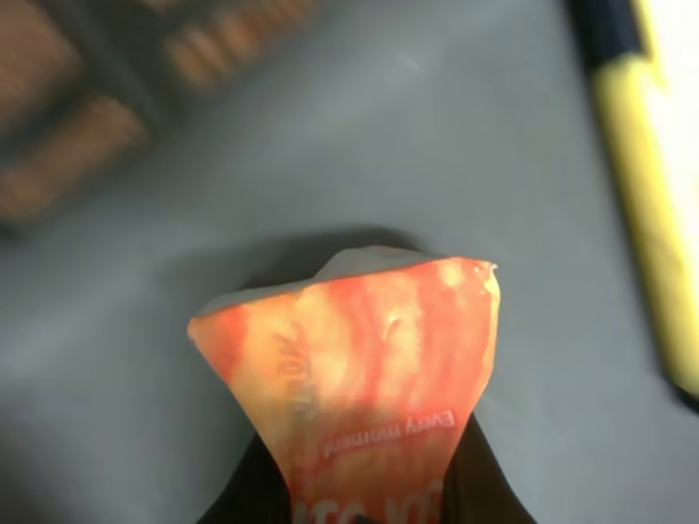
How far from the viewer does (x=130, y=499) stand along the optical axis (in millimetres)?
96

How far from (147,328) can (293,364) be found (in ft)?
0.150

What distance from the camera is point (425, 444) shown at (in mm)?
68

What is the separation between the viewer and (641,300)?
0.111 metres

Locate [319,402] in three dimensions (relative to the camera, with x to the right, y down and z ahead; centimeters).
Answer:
(-0.4, 2.0, 6.7)

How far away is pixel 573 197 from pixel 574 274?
0.018 meters

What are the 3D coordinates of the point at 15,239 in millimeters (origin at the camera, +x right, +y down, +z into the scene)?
(-58, -4, 82)

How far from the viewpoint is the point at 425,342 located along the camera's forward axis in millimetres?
69

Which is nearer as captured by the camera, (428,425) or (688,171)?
(428,425)

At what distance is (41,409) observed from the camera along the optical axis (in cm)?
9.5

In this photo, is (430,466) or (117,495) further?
(117,495)

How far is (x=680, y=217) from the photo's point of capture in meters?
0.100

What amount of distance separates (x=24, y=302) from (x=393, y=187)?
0.259 feet

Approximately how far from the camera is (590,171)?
11.1 centimetres

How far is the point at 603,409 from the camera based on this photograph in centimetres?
10.9

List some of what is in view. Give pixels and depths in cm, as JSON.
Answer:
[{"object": "orange packet", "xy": [358, 363], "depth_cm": 6.8}]

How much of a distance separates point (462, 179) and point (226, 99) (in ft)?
0.176
